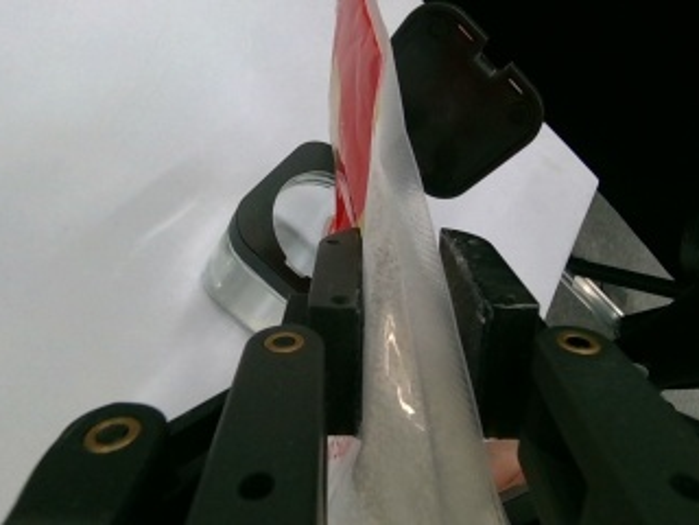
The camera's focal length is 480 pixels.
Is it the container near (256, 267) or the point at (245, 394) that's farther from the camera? That would be the container near (256, 267).
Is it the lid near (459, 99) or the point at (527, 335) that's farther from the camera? That would be the lid near (459, 99).
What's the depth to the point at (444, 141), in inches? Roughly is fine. The depth is 8 inches.
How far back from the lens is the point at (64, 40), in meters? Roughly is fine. 0.27 meters or so.
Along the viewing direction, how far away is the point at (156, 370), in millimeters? Approximately 242 millimeters.
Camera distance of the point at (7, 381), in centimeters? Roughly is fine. Roughly 21 centimeters.
